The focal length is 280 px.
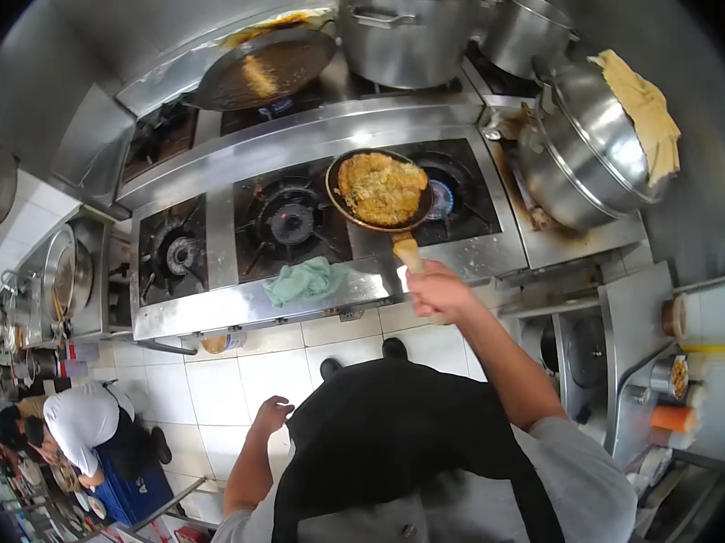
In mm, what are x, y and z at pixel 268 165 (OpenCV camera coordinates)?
(-275, -317, 753)

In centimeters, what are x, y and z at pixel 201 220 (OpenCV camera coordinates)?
(-47.4, -15.4, 71.5)

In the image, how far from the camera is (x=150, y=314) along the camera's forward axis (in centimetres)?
66.5

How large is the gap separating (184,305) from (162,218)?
29.8 centimetres

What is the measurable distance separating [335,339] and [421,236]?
2.744ft

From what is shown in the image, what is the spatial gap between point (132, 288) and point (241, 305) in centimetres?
41.9

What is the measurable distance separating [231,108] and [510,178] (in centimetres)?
80.3

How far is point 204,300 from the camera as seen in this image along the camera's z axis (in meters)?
0.700

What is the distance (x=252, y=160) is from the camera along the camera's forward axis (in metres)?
0.734

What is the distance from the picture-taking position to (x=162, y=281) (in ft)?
2.280

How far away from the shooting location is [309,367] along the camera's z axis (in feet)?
4.365

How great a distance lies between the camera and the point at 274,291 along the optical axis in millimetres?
633

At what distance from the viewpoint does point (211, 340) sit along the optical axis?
1129 mm

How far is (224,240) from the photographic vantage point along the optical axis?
69.9 cm

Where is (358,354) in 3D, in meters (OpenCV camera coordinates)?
(-0.017, 0.407, 1.330)

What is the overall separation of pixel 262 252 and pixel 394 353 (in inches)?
34.20

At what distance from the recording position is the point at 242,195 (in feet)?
2.344

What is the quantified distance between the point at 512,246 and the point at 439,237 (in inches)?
8.07
